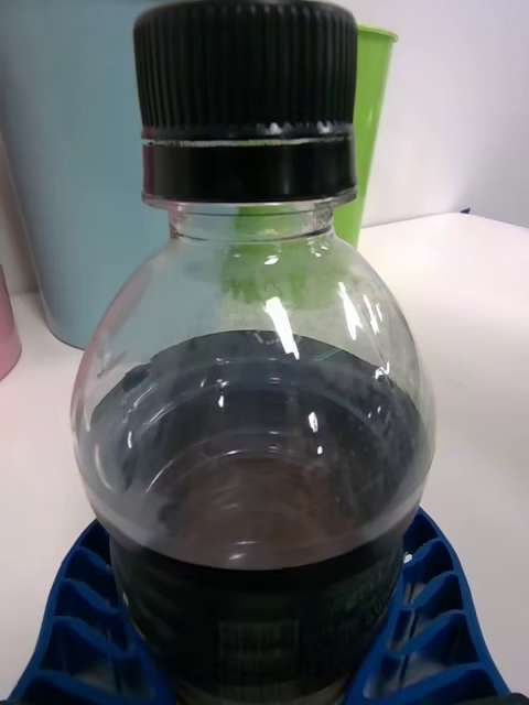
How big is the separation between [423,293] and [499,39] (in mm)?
456

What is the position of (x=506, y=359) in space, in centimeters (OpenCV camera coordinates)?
(19.2, 0.4, 33.9)

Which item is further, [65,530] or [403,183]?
[403,183]

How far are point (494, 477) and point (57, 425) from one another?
0.824ft

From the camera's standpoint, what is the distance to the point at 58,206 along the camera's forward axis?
27.8 centimetres

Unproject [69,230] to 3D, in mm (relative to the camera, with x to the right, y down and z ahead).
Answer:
(-128, -82, 285)

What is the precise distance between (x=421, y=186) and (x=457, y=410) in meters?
0.511

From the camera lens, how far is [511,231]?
0.678 m

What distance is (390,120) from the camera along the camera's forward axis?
22.70 inches

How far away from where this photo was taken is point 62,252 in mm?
295

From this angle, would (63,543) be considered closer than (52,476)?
Yes

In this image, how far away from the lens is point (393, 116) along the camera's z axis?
576 millimetres

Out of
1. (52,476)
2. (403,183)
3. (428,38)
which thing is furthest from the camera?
(403,183)

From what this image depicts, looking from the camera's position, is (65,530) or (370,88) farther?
(370,88)

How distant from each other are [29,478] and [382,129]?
58.3 centimetres

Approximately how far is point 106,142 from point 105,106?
1.9cm

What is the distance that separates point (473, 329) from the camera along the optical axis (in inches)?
15.03

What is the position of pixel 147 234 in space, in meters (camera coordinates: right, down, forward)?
(-0.078, -0.081, 0.290)

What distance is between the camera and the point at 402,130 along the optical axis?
59.8cm

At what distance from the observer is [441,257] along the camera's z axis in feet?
1.812

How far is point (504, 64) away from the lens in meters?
0.647

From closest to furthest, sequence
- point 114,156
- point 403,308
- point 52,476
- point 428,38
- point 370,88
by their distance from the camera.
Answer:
point 52,476 → point 114,156 → point 370,88 → point 403,308 → point 428,38

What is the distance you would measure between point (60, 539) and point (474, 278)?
0.481 m
